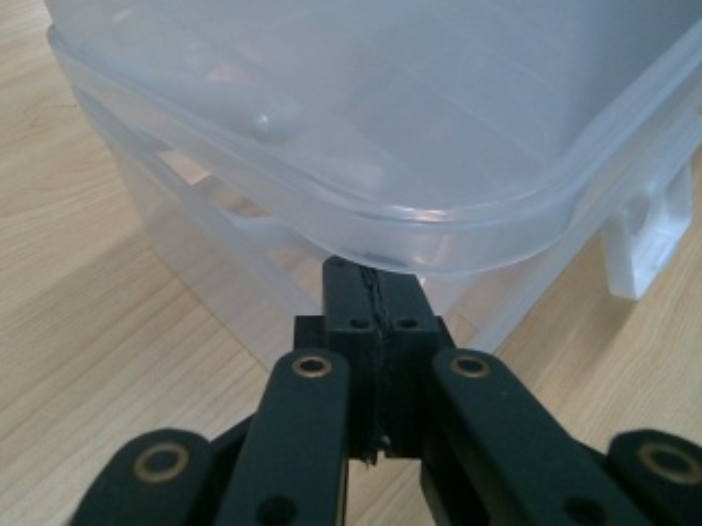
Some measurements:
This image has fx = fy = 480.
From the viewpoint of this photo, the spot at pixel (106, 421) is 20.0 cm away.
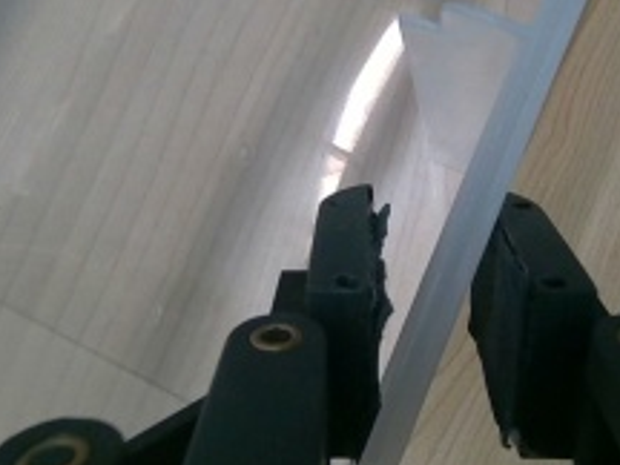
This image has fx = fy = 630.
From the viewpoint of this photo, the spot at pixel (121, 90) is 19.8 cm away.
